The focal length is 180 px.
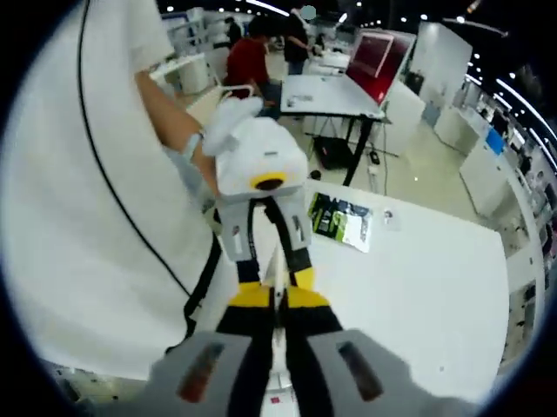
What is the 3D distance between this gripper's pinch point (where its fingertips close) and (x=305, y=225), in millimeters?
63

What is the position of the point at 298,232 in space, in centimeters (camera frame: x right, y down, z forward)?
(1.8, 2.5, 17.4)

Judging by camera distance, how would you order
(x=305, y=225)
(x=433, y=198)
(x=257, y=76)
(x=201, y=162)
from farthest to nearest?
(x=433, y=198) → (x=257, y=76) → (x=201, y=162) → (x=305, y=225)

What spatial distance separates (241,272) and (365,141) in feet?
2.249

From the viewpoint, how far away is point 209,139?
114 mm

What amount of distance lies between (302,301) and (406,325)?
370mm

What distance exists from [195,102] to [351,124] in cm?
257.4

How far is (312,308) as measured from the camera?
79 mm

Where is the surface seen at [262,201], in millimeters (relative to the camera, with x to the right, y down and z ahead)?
(-17, -6, 184)

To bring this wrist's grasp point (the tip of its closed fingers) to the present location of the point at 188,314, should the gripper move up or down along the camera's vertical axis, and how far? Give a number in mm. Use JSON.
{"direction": "down", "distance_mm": 141}

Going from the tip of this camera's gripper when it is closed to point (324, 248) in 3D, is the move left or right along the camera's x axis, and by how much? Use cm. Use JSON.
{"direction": "right", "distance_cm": 8.1}

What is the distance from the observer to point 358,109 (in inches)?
14.38

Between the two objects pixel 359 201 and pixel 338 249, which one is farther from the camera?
pixel 359 201

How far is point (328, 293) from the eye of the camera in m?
0.312

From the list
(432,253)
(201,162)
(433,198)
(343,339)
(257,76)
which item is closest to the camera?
(343,339)

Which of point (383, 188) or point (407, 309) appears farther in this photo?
point (383, 188)

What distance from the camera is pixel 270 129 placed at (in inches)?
4.67

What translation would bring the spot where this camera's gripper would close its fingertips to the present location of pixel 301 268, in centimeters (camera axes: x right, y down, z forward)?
(1.0, 0.6, 4.3)

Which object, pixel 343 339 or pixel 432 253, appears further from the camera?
pixel 432 253

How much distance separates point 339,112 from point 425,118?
158.55 inches

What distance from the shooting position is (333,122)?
162.2 cm

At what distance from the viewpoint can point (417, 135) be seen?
2109 millimetres

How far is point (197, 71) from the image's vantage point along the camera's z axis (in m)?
2.424

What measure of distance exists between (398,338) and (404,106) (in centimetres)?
180.1

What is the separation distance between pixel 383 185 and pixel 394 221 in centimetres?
127.1

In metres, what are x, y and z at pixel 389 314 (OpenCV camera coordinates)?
(0.225, 0.223, 0.275)

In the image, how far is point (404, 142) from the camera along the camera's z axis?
1527 millimetres
